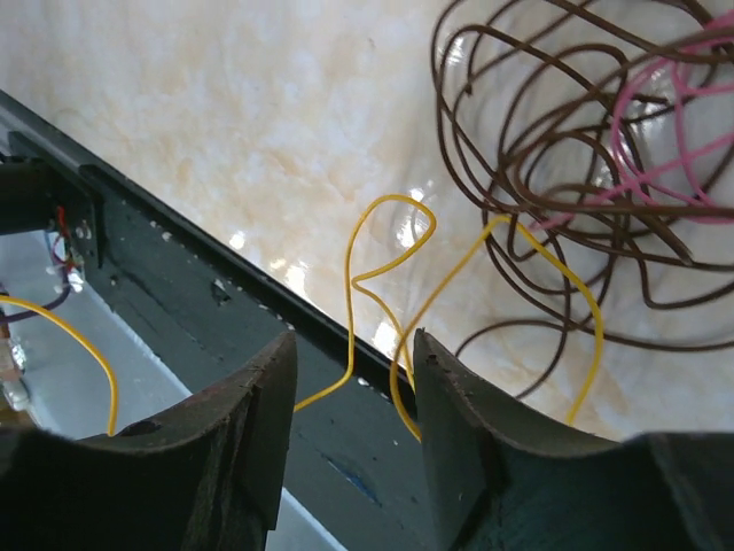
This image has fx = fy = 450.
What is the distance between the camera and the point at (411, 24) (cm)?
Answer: about 15.9 centimeters
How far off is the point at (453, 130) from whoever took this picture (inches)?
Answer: about 6.2 inches
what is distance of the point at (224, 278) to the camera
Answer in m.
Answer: about 0.280 meters
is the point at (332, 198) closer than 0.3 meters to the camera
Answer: yes
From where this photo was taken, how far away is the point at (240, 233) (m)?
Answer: about 0.259 meters
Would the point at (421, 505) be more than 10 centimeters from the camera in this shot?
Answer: yes
